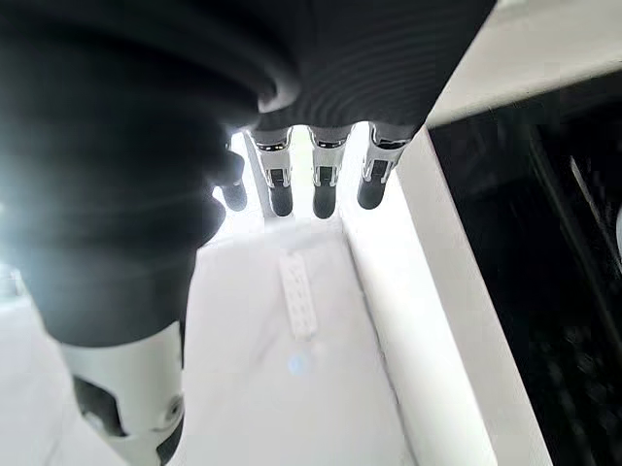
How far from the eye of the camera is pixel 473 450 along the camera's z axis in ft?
0.94

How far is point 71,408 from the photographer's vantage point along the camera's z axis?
0.77m

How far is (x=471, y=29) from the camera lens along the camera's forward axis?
7.0 cm

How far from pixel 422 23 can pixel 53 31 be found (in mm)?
68

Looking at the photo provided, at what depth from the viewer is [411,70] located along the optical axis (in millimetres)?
81

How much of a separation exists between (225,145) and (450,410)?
38.5 cm

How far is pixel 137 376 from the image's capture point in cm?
6.1

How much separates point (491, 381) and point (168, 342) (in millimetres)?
315

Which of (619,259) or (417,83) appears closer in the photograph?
(417,83)

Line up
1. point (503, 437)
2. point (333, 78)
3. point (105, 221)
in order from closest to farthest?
1. point (105, 221)
2. point (333, 78)
3. point (503, 437)

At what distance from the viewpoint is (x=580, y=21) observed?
13.74 inches

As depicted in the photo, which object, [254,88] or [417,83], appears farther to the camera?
[417,83]

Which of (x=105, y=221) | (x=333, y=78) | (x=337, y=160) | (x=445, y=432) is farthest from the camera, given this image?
(x=445, y=432)

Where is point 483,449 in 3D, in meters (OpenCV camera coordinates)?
(0.168, 0.180, 0.276)

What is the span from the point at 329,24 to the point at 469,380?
0.32m

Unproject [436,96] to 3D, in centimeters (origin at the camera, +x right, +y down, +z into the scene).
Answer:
(4.5, -4.9, 9.9)

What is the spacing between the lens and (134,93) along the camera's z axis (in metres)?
0.04

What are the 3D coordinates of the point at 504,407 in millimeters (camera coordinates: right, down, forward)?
(189, 143, 278)

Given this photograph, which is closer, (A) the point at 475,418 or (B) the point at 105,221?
(B) the point at 105,221

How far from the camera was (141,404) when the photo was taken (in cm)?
6.4

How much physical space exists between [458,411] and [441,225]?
0.613 feet

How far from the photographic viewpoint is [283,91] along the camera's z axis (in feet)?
0.25

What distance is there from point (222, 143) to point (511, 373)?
1.093 ft
